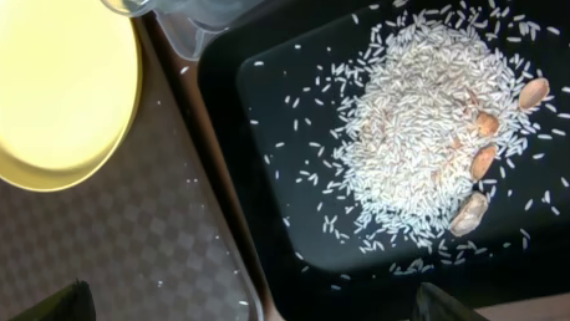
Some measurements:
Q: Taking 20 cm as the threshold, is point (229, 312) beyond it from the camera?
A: yes
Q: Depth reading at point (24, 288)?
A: 33.7 cm
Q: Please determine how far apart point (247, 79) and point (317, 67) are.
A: 4.8 cm
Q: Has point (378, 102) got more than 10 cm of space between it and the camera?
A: yes
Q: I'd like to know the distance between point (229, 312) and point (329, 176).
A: 12.6 cm
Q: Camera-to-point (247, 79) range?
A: 27.1 cm
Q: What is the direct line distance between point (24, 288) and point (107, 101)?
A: 19.2 cm
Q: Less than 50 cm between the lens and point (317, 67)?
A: yes
